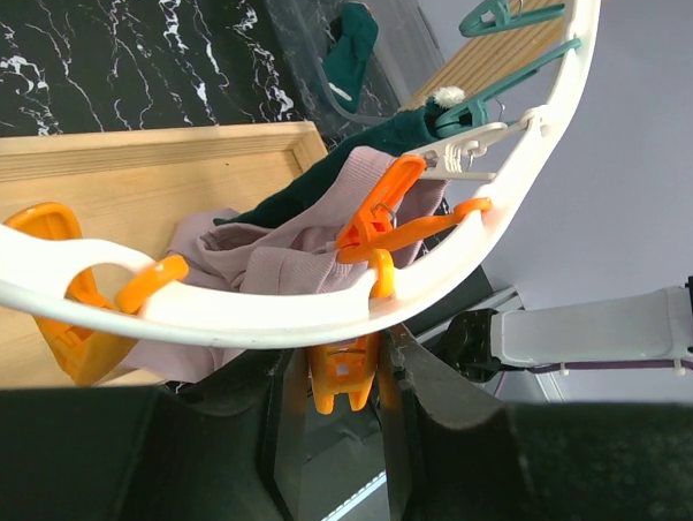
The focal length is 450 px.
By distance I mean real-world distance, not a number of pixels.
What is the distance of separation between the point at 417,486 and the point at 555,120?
0.507 ft

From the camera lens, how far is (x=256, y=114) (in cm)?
61.2

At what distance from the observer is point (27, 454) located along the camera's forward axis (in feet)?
0.100

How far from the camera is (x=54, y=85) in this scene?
0.466 meters

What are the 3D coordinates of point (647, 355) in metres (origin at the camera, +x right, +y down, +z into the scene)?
(0.242, 0.076, 0.354)

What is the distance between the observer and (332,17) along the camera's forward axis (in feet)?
2.617

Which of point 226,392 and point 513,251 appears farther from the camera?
point 513,251

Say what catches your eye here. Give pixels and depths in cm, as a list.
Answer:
- orange clothespin [343, 375]: 13.0 cm

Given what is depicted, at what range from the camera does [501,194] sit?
15.2 cm

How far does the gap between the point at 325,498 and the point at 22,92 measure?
513mm

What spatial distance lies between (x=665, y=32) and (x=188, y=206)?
64.2 cm

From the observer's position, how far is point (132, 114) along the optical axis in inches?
19.89

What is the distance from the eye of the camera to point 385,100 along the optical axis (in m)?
0.795

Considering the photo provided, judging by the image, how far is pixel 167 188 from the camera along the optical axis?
0.491 m

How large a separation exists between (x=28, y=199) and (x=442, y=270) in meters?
0.426

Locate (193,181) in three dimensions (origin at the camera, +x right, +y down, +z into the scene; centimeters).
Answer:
(-17.4, -9.0, 51.3)

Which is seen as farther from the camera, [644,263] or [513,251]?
[513,251]
